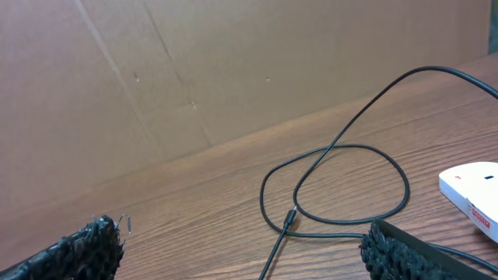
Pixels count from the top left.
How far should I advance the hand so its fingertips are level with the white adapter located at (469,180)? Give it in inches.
6.1
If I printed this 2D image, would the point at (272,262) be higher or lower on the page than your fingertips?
lower
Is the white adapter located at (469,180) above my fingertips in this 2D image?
yes
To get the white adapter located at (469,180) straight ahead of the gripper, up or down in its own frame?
down
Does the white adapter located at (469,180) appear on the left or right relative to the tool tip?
right
